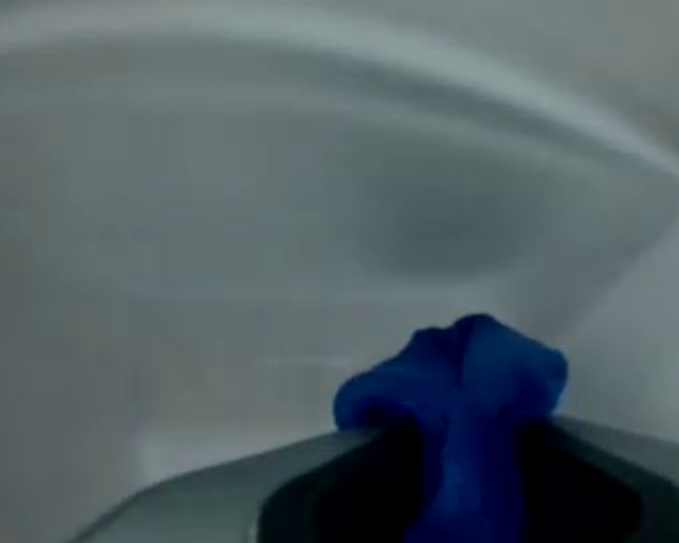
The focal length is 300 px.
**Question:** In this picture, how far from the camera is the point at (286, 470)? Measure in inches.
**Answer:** Looks like 2.5 inches.

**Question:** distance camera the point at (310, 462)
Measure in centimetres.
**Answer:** Its depth is about 6.7 centimetres.

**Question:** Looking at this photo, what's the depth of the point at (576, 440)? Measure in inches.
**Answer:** 2.2 inches, roughly.

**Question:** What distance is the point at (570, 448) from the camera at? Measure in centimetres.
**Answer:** About 5.3 centimetres from the camera.

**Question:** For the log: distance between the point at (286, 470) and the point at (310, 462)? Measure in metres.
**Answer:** It's about 0.006 metres.

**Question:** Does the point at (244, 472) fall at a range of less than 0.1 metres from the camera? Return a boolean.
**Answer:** true

